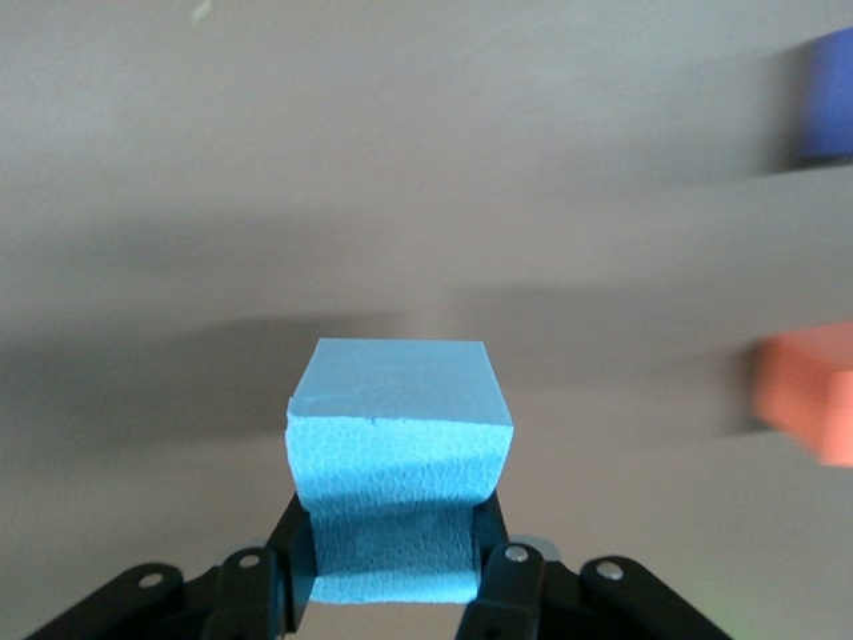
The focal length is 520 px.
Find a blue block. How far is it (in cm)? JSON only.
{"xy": [397, 436], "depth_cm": 12.4}
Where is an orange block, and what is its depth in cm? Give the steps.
Pixel: (804, 380)
Opposite edges: (803, 329), (803, 444)
Size in the image = 444 - 329 = 115 px
Actual size ≈ 7.0 cm
Depth = focal length × actual size / size in the image = 520 × 7.0 / 115 = 31.7 cm
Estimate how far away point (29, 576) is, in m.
0.329
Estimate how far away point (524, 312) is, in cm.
30.0
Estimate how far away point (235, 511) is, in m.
0.329
